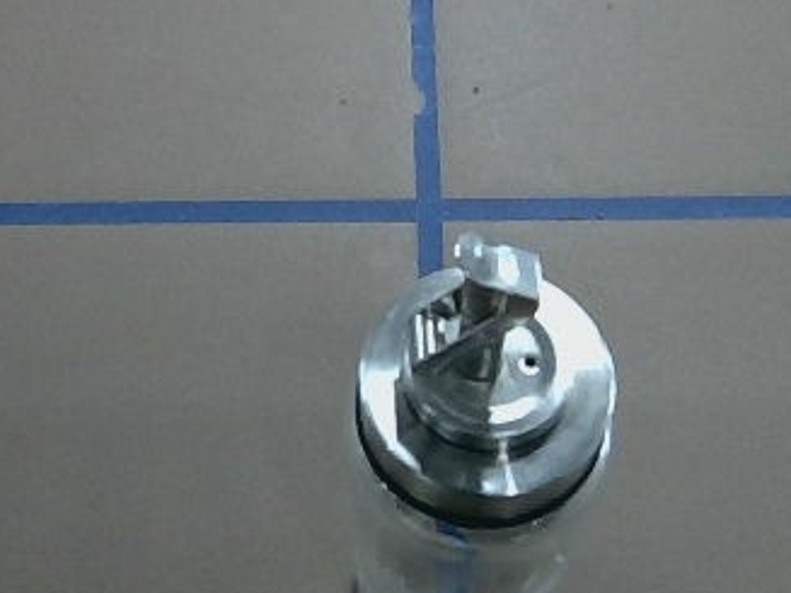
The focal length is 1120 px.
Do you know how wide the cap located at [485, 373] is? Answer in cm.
5.4 cm
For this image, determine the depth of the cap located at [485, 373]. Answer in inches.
8.5 in
